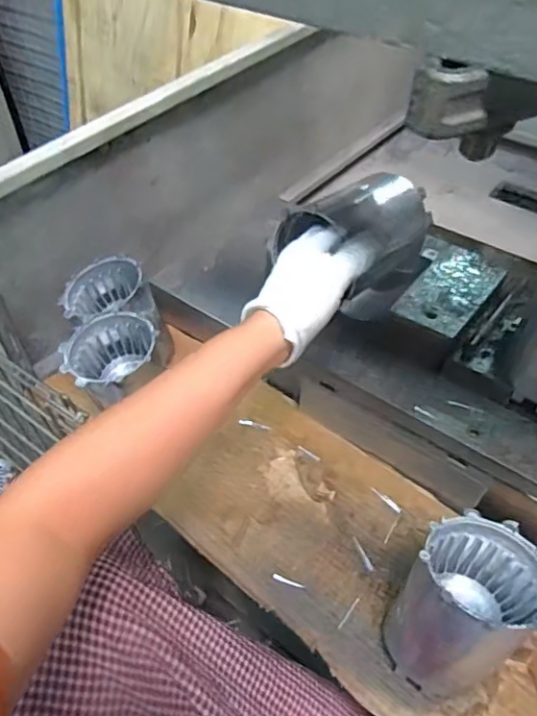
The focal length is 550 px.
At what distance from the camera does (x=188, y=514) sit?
20.82 inches

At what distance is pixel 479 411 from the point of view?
20.38 inches

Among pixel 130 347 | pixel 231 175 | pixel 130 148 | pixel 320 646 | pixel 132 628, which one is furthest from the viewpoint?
pixel 231 175

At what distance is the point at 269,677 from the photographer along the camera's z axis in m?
0.49

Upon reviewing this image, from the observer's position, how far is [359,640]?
0.45 meters

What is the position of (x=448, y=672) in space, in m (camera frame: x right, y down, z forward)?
(0.138, 0.241, 0.403)

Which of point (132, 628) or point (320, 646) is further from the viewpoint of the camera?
point (320, 646)

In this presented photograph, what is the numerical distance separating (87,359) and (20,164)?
203 mm

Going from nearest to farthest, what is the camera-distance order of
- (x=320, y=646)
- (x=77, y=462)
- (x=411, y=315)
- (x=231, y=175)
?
(x=77, y=462), (x=320, y=646), (x=411, y=315), (x=231, y=175)

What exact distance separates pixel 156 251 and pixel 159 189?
0.08 meters

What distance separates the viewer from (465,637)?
38.8 cm

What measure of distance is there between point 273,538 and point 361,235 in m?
0.29

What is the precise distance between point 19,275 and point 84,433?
1.113 ft

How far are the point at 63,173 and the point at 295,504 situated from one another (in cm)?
43.7

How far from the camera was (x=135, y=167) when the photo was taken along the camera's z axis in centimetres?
69.0

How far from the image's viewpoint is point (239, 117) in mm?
809

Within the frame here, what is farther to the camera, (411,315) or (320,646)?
(411,315)

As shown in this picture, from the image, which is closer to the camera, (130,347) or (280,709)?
(280,709)

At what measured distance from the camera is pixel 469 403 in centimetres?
52.5

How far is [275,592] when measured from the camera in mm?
482

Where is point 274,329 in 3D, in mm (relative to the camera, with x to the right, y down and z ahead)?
(3, -19, 410)

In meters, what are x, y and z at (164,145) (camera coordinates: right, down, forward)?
(-0.130, -0.257, 0.709)

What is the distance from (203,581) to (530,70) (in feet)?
3.79
